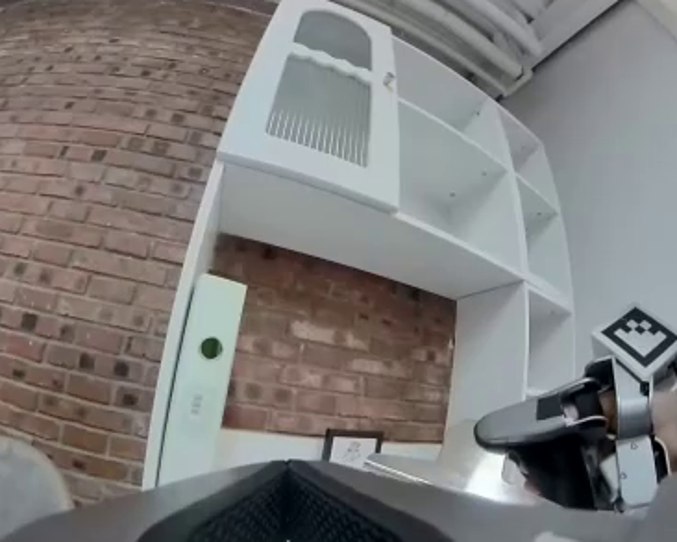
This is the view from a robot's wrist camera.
How far is the surface at column 148, row 522 from me, looking through this camera?
The camera is 42 millimetres from the surface at column 148, row 522.

How far is the surface at column 406, row 280 from me, looking through this camera?
The camera is 762 millimetres from the surface at column 406, row 280.

How far is the surface at column 481, row 180 from me, looking through this camera?
The camera is 819 millimetres from the surface at column 481, row 180.

How far is the surface at column 252, row 306 from me, looking through this camera?
The camera is 650 millimetres from the surface at column 252, row 306.

